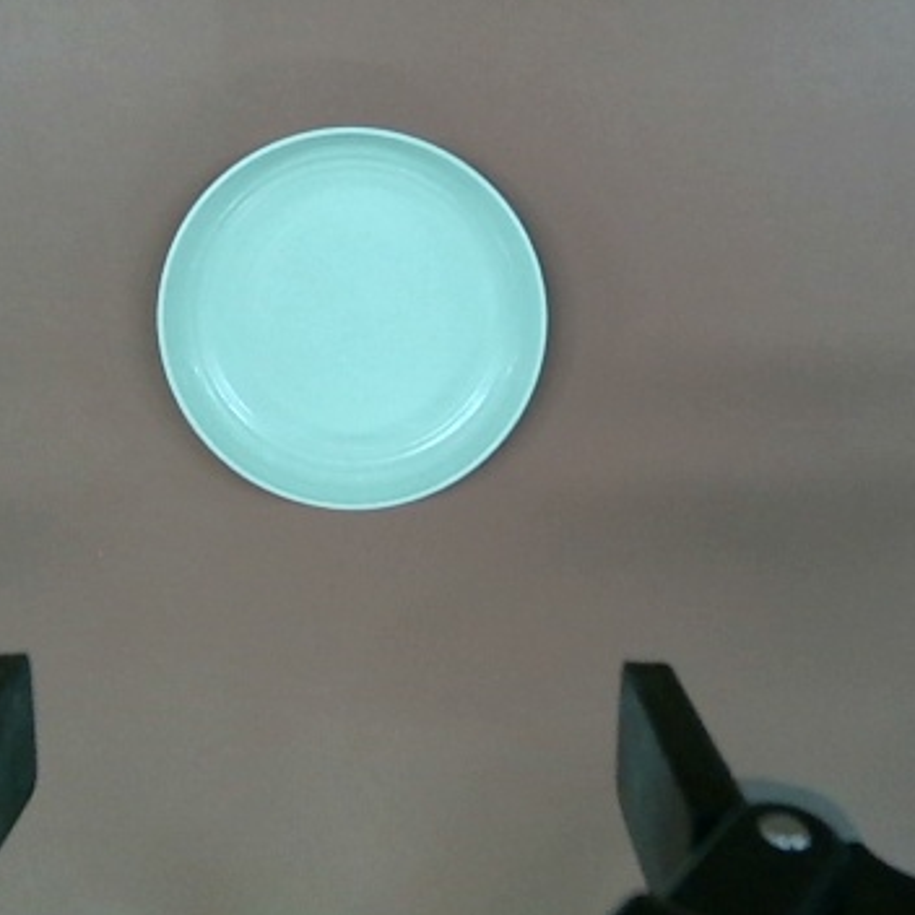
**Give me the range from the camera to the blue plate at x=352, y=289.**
0.527 m

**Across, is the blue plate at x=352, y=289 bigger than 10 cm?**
yes

